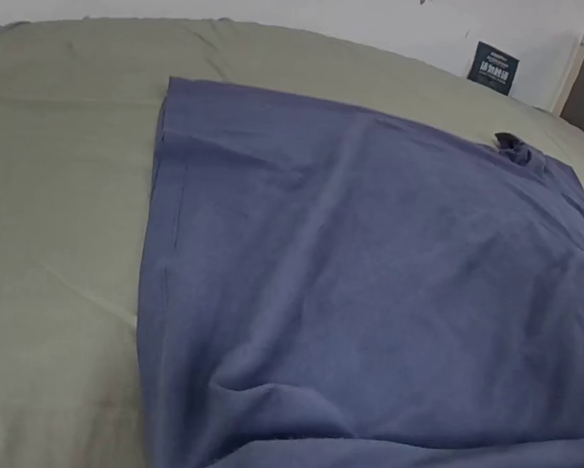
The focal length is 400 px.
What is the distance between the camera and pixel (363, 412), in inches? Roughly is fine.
Maybe 7 in.
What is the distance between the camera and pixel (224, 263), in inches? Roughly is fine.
Maybe 9 in.
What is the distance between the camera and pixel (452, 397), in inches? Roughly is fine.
Maybe 8 in.
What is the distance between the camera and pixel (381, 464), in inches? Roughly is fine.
Maybe 6 in.
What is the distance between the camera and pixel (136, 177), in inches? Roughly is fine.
Maybe 11 in.
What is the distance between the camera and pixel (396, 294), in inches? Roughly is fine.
Maybe 9 in.
